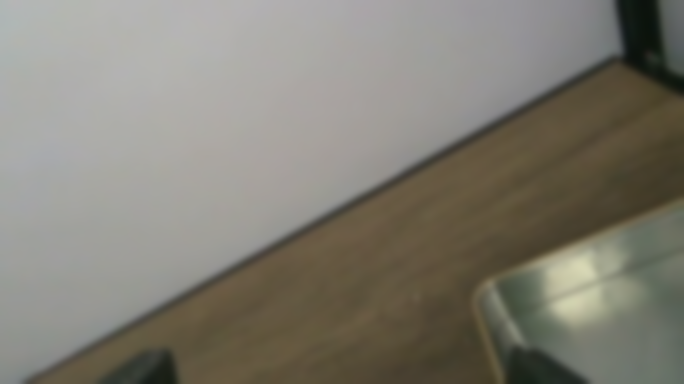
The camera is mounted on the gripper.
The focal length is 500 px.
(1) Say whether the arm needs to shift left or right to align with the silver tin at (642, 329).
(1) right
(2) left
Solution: 1
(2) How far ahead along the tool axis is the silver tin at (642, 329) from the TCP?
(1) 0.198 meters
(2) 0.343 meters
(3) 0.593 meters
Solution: 1
